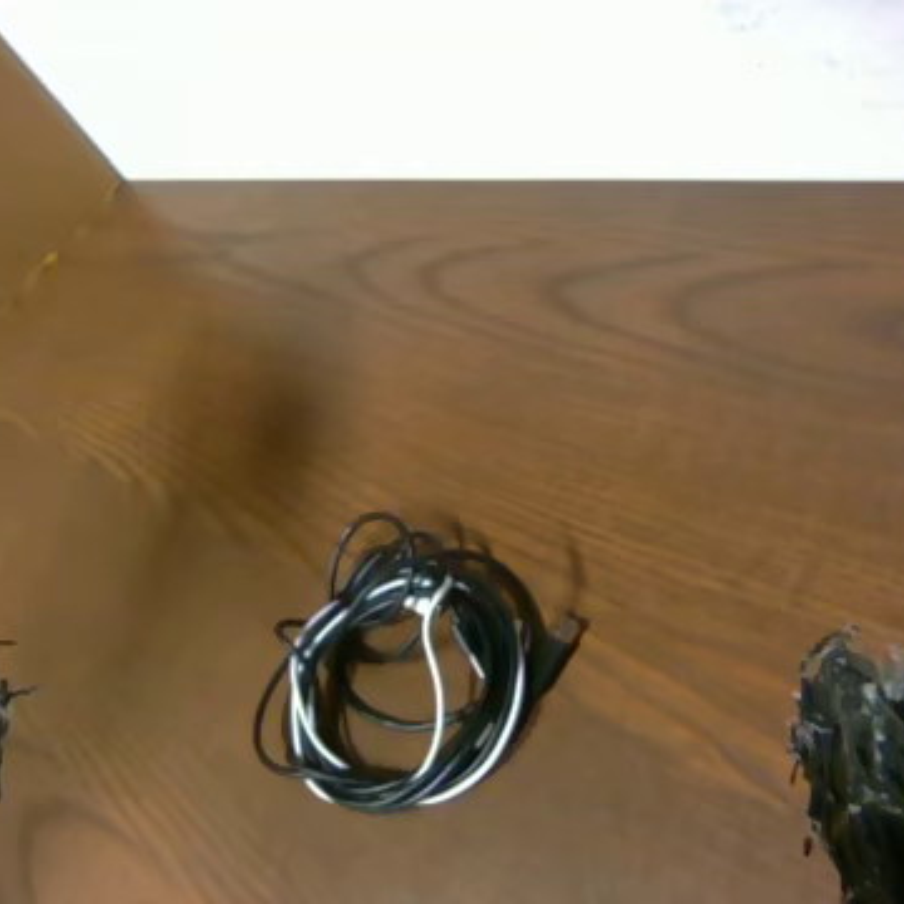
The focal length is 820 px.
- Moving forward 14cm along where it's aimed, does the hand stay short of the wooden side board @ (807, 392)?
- Yep
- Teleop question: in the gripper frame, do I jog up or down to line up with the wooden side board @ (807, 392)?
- Down
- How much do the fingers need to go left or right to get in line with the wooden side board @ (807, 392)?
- 8.6in right
